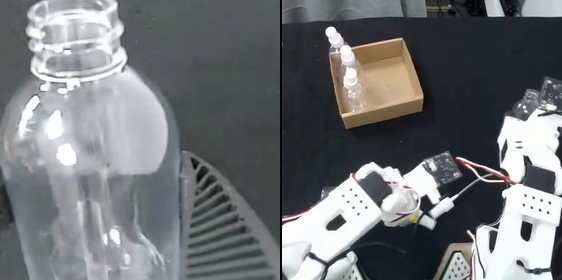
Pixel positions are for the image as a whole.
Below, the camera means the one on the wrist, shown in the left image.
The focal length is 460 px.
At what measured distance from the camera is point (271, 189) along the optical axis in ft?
0.811

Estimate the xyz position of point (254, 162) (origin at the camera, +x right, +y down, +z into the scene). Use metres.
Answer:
(0.060, 0.011, 0.252)

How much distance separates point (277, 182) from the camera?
0.816 feet

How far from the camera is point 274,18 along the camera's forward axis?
0.286 metres

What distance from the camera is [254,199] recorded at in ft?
0.804

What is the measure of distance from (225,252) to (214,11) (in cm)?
21.7

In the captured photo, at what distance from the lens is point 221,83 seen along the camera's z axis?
26.9cm

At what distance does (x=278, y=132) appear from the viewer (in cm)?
25.9

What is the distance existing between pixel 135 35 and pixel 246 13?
6.9cm

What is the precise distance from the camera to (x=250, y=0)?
291 mm

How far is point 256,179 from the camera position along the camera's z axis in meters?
0.249

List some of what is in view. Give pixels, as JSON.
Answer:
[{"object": "clear plastic bottle", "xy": [86, 118]}]

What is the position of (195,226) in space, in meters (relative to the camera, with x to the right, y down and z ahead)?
(0.012, 0.019, 0.105)
